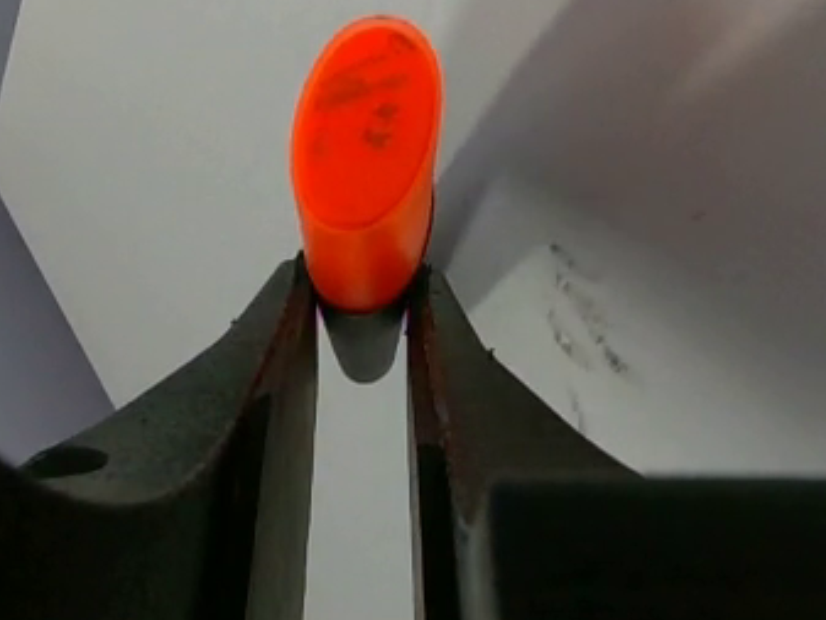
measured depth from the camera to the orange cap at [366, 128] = 10.7 cm
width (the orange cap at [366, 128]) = 1.6 cm
